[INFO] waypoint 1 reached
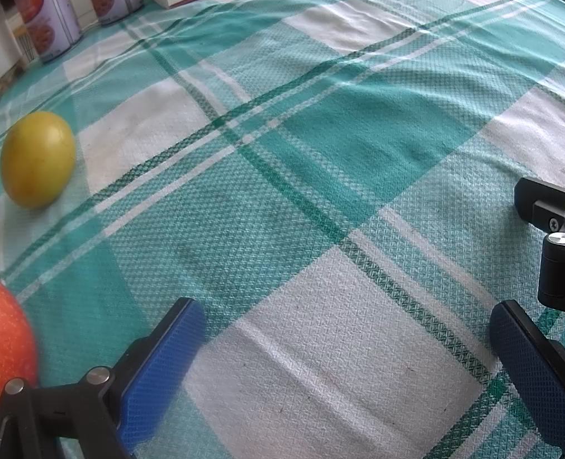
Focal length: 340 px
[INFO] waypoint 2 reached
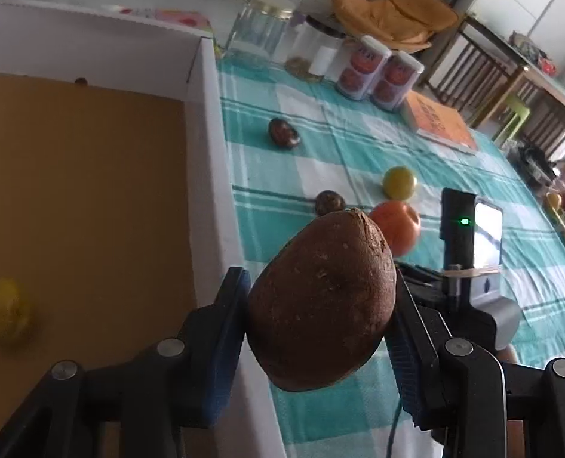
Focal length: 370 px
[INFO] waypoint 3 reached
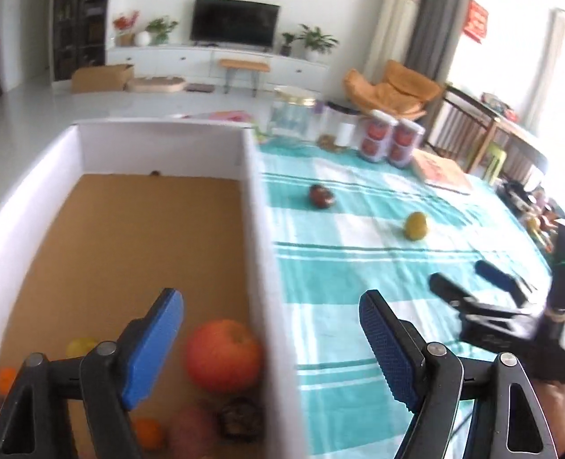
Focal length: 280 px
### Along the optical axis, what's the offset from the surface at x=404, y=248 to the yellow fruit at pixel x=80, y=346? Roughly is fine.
-25 centimeters

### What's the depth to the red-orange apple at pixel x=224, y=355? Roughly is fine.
18 centimeters

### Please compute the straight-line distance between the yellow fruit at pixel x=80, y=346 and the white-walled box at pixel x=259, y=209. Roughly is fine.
21 centimeters

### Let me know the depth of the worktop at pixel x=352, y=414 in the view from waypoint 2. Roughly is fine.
29 centimeters

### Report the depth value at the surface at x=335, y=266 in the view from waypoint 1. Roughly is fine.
12 centimeters

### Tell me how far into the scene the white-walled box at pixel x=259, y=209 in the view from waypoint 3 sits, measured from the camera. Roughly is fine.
26 centimeters

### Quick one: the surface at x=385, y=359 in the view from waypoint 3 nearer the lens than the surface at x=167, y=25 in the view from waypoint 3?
Yes

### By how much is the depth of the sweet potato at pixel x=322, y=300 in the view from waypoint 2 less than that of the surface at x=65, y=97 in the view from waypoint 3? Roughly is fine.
175 centimeters

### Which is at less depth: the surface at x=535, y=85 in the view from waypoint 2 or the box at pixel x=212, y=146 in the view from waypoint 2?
The box at pixel x=212, y=146 in the view from waypoint 2

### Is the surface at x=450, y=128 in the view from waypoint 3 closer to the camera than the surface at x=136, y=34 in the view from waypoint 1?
No

